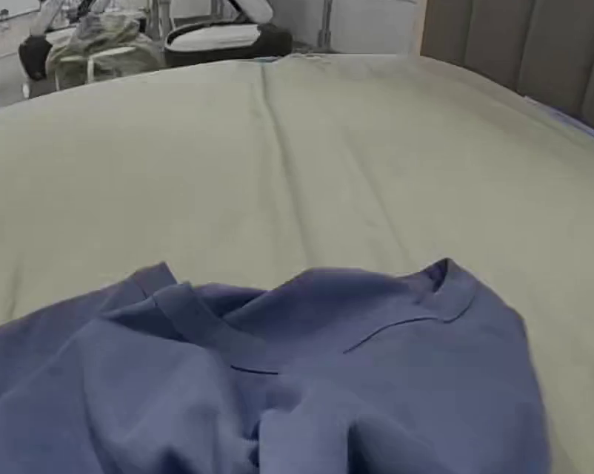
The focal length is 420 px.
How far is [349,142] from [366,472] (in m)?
0.37

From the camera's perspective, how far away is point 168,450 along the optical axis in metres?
0.10

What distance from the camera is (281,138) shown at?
431mm

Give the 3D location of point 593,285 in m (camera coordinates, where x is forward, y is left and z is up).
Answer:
(0.257, -0.216, -0.026)

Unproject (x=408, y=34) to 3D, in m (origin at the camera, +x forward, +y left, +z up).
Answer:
(2.440, -0.672, 1.304)

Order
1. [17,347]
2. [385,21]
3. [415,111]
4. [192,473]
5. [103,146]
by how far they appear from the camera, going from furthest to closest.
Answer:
[385,21], [415,111], [103,146], [17,347], [192,473]

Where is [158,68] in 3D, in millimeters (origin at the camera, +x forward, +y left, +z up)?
(1252, 436, 551)

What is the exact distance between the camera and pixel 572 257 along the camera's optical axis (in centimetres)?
28.4

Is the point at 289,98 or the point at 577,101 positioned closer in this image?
the point at 289,98

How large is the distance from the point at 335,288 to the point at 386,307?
0.02 metres

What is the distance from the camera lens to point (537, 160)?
1.477 feet

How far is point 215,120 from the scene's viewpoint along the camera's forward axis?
1.565ft

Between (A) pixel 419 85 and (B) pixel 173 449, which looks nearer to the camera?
(B) pixel 173 449

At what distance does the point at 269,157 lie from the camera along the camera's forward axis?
389 mm

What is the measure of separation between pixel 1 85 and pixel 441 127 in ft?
14.37

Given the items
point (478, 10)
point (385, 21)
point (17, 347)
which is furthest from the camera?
point (385, 21)

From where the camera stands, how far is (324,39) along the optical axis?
10.543 ft

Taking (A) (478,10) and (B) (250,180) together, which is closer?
(B) (250,180)

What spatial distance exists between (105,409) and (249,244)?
0.535ft

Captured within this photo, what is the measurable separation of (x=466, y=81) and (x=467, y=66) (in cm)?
15.8

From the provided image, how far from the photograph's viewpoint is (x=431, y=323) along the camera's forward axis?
0.524 ft

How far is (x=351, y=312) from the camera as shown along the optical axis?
17.6 centimetres

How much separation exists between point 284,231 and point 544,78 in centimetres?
74.7
